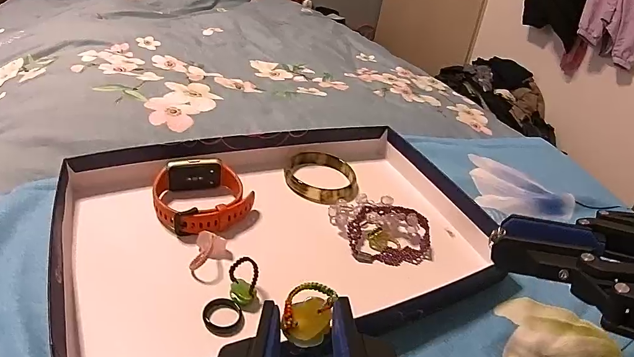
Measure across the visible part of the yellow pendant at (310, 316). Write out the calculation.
Real span ≈ 1.7 cm
Edges: (304, 347), (315, 296)
Span in pixels = √((315 − 304)² + (347 − 296)²) = 52 px
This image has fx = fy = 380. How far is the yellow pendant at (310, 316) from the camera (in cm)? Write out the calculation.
Depth = focal length × real span / span in pixels = 380 × 1.7 / 52 = 12.4 cm
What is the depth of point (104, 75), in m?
0.519
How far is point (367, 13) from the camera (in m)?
2.443
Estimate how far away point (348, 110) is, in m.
0.667
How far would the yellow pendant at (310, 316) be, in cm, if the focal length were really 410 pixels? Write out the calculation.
Depth = focal length × real span / span in pixels = 410 × 1.7 / 52 = 13.4 cm
